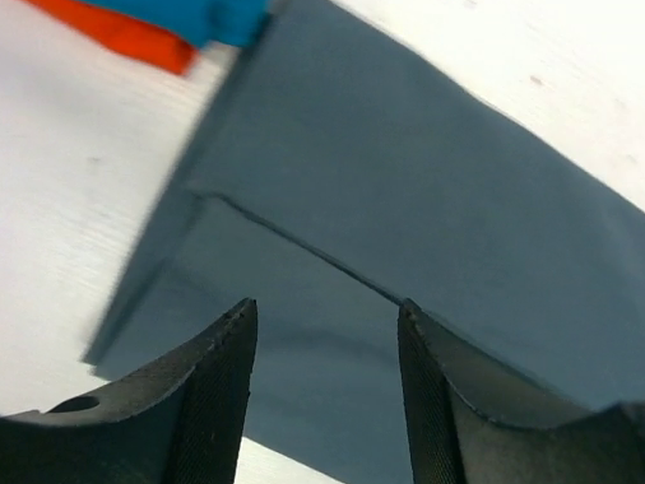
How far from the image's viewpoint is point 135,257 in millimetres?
264

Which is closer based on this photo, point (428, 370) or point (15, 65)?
point (428, 370)

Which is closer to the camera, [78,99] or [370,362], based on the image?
[78,99]

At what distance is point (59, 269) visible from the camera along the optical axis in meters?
0.263

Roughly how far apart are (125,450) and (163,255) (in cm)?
21.2

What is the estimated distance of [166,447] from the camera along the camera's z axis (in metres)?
0.074

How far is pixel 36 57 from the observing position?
243 millimetres

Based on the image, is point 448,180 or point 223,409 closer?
point 223,409

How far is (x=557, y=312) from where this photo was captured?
0.286m

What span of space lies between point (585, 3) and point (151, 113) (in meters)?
0.233

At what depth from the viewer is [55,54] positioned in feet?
0.798

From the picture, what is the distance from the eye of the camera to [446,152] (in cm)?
26.3

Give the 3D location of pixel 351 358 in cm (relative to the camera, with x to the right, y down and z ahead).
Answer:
(1.7, 6.7, 28.4)

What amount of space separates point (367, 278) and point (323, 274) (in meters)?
0.025

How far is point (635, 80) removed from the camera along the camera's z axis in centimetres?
26.6

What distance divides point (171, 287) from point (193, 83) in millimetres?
105

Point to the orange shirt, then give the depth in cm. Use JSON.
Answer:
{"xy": [100, 26], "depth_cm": 22.7}

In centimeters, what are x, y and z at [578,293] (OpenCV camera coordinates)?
(15.1, 3.1, 28.4)
